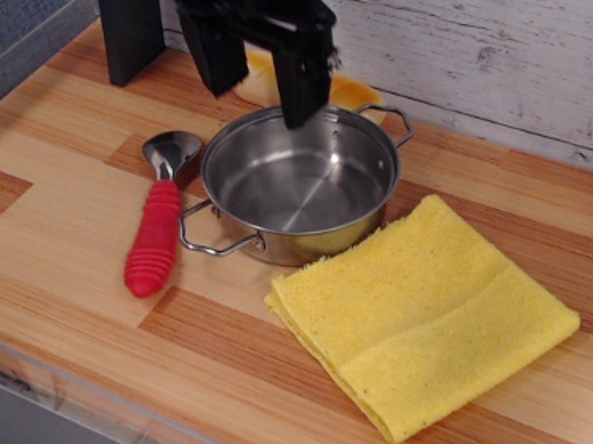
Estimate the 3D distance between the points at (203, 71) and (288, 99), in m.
0.061
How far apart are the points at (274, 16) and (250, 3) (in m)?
0.013
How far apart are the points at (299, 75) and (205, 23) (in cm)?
6.4
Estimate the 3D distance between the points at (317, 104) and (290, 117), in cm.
1.9
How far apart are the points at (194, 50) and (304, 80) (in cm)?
7.3
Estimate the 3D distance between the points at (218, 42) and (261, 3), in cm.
5.8
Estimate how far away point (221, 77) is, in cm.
51.4
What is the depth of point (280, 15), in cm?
44.3
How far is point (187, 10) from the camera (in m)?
0.483
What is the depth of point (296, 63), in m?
0.449
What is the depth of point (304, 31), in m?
0.451
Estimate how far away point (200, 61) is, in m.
0.502
